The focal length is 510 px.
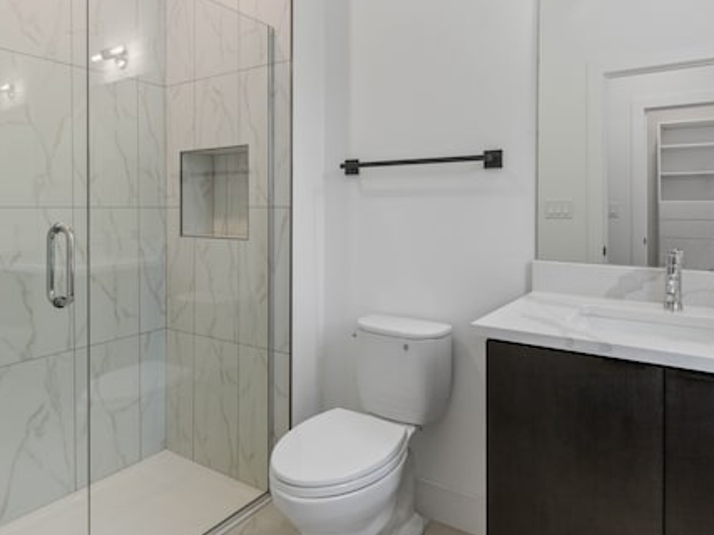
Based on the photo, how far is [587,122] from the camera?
5.35 feet

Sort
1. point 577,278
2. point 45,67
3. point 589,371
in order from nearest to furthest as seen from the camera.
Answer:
point 589,371 → point 577,278 → point 45,67

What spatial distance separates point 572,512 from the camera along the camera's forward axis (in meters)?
1.14

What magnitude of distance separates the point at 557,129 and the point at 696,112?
0.38 m

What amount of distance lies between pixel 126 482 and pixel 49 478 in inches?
11.2

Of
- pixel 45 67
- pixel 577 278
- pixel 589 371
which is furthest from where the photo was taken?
pixel 45 67

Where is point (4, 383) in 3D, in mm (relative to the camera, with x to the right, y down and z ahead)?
(-1307, 430, 1910)

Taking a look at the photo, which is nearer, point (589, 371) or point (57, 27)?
point (589, 371)

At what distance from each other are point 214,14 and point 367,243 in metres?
1.14

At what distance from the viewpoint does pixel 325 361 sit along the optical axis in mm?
2225

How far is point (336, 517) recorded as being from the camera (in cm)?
138

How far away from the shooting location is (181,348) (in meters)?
2.26

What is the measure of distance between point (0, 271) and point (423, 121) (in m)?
1.64

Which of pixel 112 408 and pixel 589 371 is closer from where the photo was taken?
pixel 589 371

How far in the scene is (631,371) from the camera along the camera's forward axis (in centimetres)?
106

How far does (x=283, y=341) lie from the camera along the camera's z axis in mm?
2134

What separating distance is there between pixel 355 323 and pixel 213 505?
91 cm

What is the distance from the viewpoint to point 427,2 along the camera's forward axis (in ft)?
6.14

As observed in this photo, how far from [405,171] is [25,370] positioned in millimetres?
1635

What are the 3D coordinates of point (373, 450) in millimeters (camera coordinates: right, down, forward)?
(49, 537, 1517)

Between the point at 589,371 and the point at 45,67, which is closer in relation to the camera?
the point at 589,371

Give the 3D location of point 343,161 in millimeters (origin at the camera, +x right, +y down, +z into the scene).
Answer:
(-55, -439, 2113)

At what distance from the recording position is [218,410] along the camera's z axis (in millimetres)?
2220
